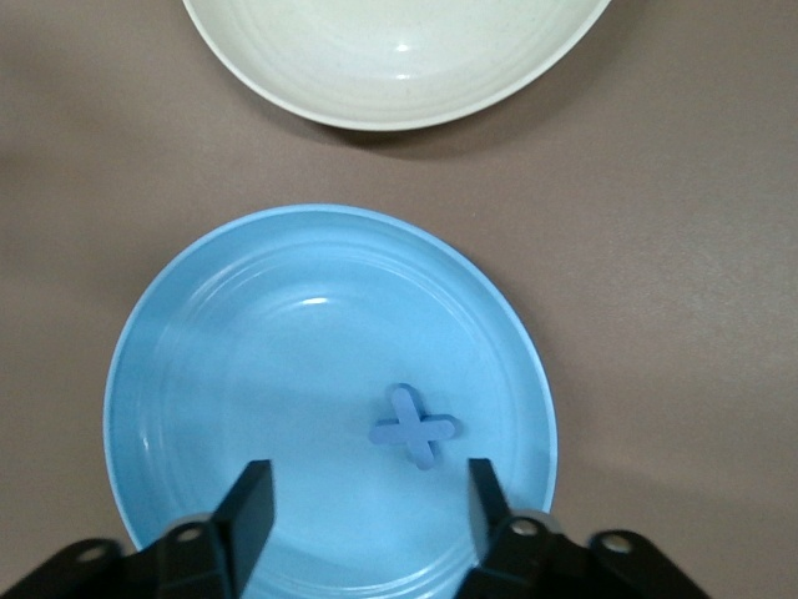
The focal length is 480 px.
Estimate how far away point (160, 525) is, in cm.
23.8
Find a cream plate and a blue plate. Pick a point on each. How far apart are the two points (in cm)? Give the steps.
Cream plate: at (369, 65), depth ≈ 23.2 cm
Blue plate: at (308, 333), depth ≈ 23.9 cm
Offset across the image ≈ 13.4 cm
Depth offset = 23.9 - 23.2 = 0.7 cm
Total distance = √(offset across the image² + depth offset²) = √(13.4² + 0.7²) = 13.4 cm
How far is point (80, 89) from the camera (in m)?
0.267
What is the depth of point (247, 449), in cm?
24.5
